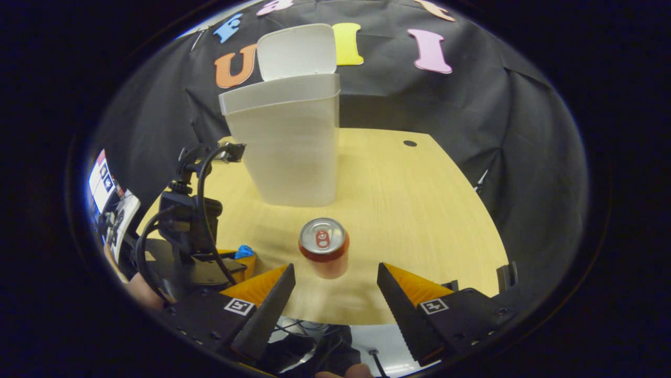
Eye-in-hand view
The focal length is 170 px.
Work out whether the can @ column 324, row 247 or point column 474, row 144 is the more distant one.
point column 474, row 144
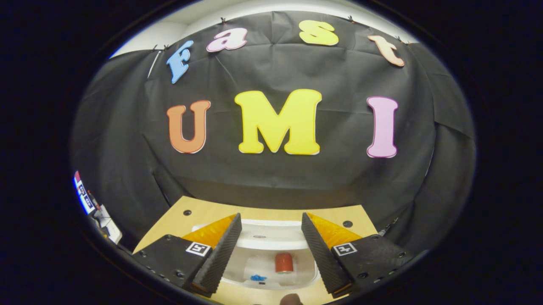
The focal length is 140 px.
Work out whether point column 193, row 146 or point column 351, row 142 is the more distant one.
point column 193, row 146
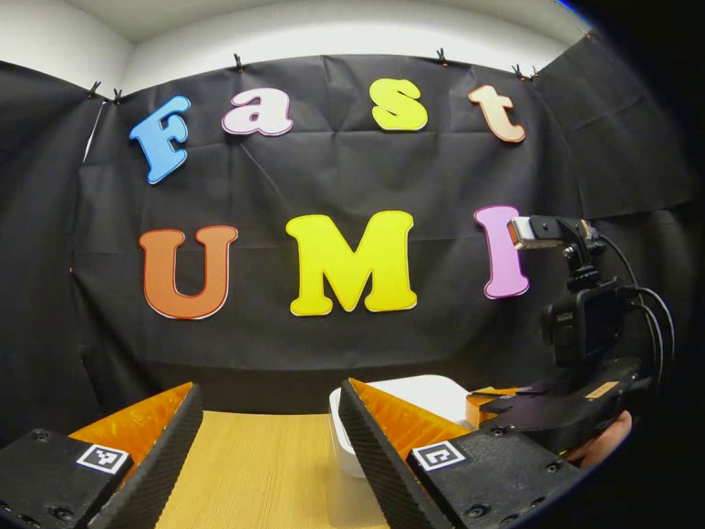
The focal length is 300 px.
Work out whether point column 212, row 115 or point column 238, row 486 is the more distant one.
point column 212, row 115
